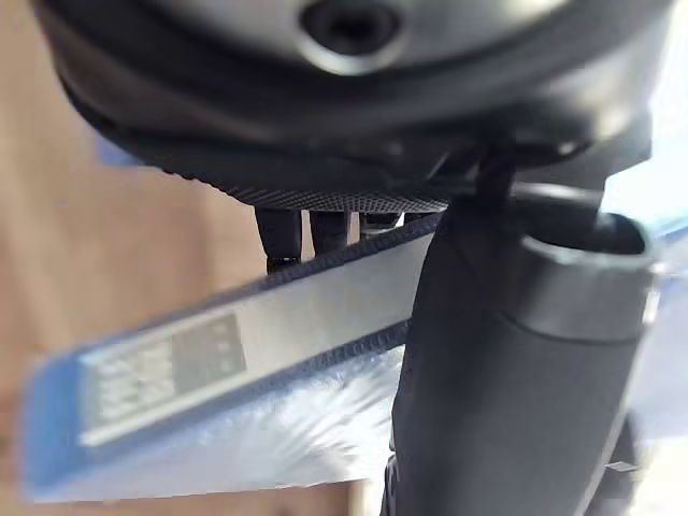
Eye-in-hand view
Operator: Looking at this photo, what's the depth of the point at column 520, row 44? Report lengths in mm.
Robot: 38 mm
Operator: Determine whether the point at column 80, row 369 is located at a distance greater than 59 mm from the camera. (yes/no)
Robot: Yes
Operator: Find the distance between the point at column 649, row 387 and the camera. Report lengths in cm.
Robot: 14.8 cm
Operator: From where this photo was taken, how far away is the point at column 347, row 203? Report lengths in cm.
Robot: 7.3 cm
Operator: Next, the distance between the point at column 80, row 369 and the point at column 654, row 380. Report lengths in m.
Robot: 0.230 m
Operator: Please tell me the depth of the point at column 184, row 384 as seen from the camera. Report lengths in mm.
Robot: 95 mm
